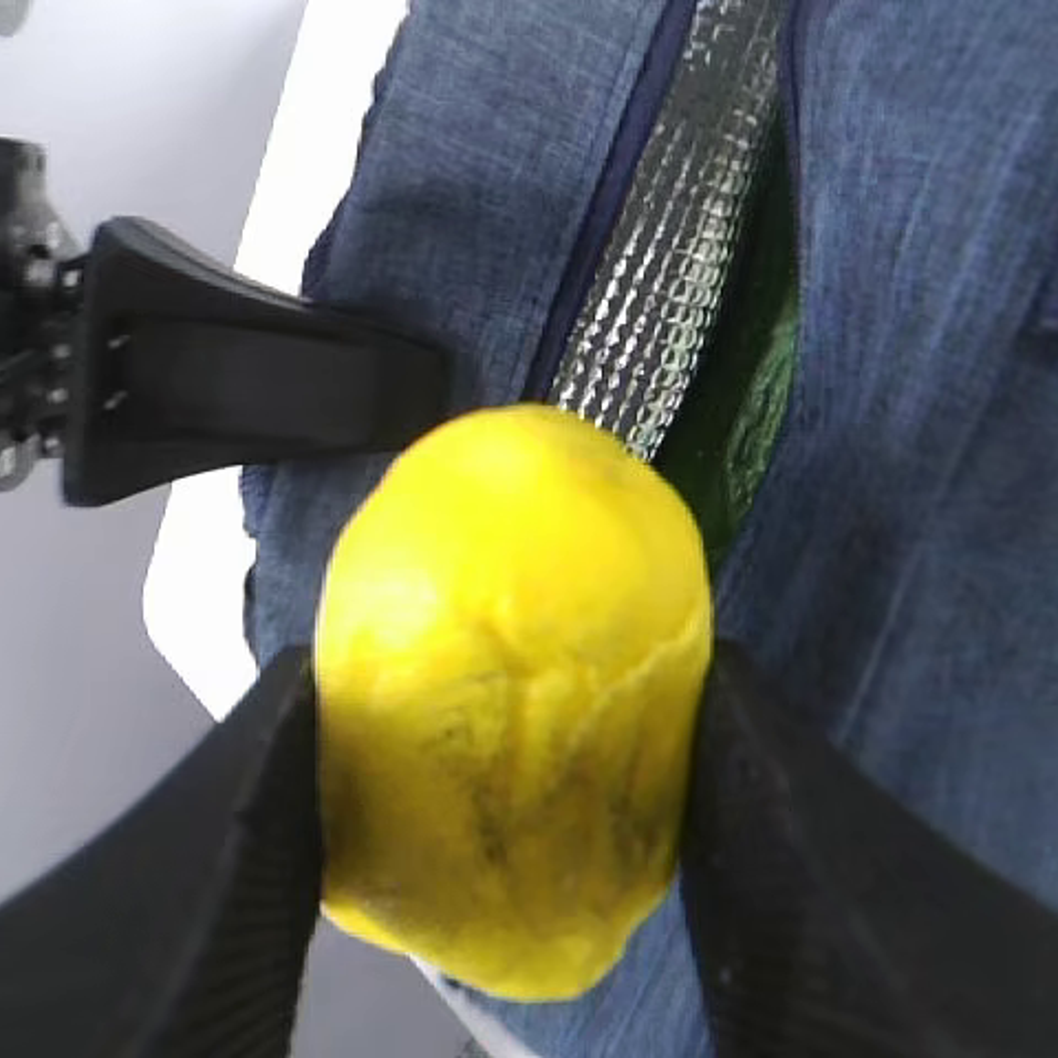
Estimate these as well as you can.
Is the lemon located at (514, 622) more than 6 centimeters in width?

no

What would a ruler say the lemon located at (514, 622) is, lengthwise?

About 6.0 centimeters.

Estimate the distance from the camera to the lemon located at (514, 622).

About 10.4 centimeters.

